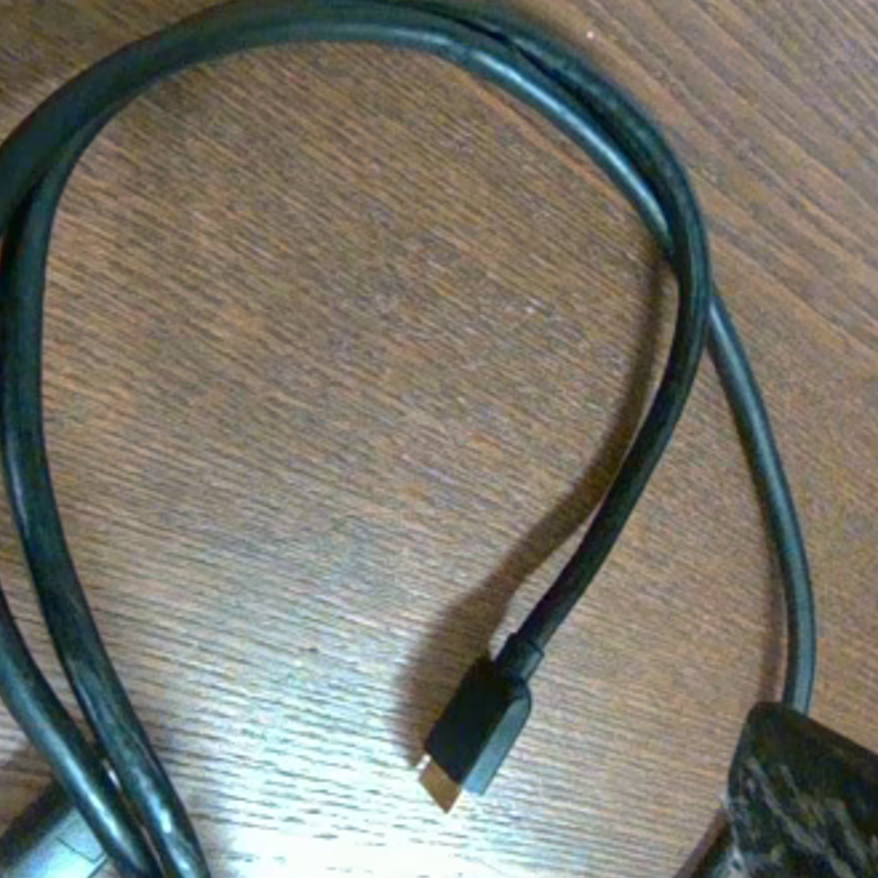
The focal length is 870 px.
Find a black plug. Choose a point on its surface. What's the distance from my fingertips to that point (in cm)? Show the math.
Where the fingertips would meet: pixel (325, 744), depth: about 9.5 cm
Black plug: pixel (481, 719), depth: about 16.5 cm
Ahead = object depth - fingertip depth = 16.5 - 9.5 = 7.0 cm
Right of the fingertips: about 2.9 cm
Down from the fingertips: about 2.0 cm
Total distance = sqrt(ahead^2 + right^2 + down^2) = sqrt(7.0^2 + 2.9^2 + 2.0^2) = 7.8 cm
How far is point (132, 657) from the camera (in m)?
0.147
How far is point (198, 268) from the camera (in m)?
0.139
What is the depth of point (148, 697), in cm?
14.9
